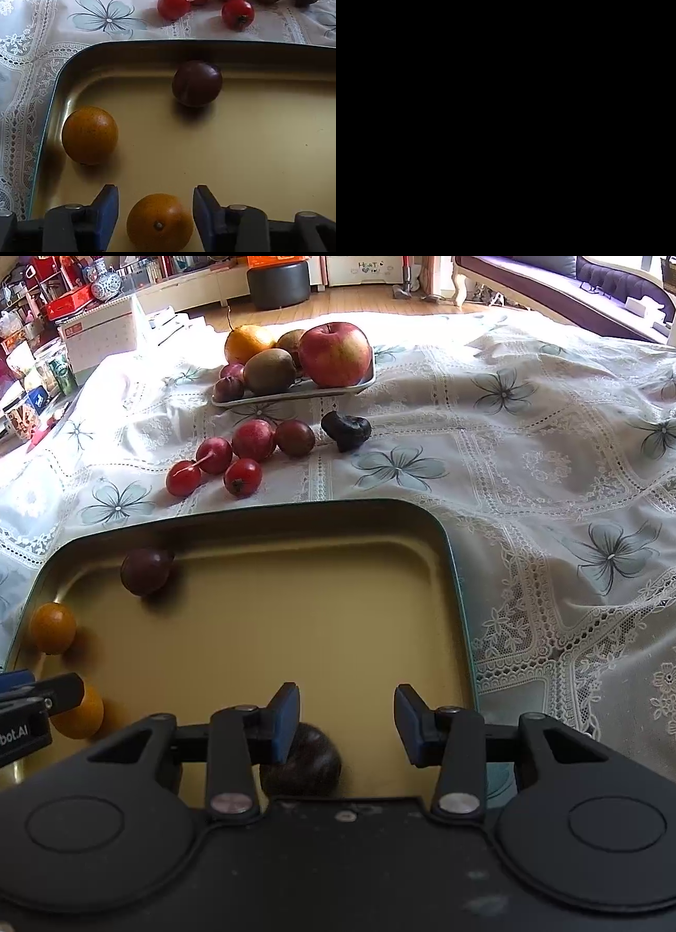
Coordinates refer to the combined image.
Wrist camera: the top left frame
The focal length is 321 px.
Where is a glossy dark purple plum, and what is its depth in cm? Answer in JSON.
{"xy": [196, 82], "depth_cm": 22.9}
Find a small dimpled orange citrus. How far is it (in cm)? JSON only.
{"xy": [160, 224], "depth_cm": 16.7}
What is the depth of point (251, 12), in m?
0.304
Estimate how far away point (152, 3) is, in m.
0.344
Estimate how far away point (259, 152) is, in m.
0.229
